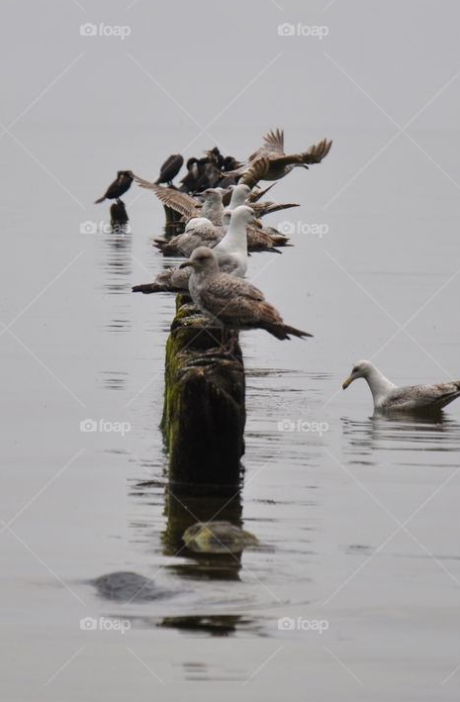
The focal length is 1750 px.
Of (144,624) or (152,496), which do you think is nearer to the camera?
(144,624)

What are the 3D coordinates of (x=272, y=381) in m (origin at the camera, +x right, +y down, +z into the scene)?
(0.51, 0.37, 20.84)

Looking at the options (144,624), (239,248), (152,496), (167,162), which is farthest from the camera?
(167,162)

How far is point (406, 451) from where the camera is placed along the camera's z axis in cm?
1668

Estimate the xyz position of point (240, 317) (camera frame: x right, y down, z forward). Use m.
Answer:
(0.09, -0.28, 14.56)

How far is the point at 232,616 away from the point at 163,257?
27658 millimetres

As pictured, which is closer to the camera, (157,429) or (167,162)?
(157,429)

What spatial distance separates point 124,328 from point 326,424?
27.0 feet

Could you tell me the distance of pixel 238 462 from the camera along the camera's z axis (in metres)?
14.4

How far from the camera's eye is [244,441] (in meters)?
16.3

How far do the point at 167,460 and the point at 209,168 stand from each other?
20.4 meters

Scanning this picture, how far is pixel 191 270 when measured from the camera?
15.3 m

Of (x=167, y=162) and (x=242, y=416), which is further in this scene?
(x=167, y=162)

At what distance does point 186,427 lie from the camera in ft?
46.1

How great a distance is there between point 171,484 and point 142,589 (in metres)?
3.43

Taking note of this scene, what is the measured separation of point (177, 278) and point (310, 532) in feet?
12.7

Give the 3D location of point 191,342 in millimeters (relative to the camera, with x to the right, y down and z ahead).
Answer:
(-329, -76, 14899)

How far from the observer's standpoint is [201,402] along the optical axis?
13.9 metres

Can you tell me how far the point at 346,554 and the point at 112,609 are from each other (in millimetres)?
2354

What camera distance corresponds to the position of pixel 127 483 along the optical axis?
14448mm

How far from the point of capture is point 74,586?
36.6 feet

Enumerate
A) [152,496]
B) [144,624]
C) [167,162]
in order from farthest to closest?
[167,162], [152,496], [144,624]

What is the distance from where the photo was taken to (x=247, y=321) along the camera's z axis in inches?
573
